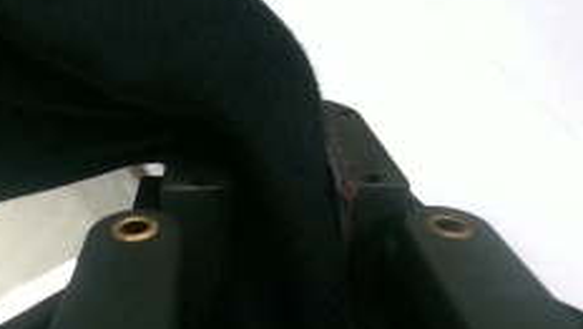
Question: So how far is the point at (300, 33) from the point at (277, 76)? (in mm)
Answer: 290

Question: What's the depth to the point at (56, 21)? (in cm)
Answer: 8.0

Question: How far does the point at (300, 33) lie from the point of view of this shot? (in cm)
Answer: 36.8

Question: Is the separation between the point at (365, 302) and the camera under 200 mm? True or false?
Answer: True

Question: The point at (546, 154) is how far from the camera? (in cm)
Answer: 36.5

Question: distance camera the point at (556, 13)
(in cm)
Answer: 44.5

